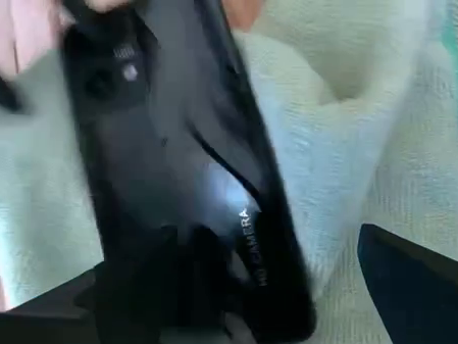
To point directly at the microfiber cloth at 359,62, which way does the arm need to shift in the wrist camera view, upward or downward? up
Distance of the microfiber cloth at 359,62 from the lens in centimeters? Number only. 13.0
What lateral offset separates the microfiber cloth at 359,62 from the gripper's fingertips in centimeters? 3.6 to the right
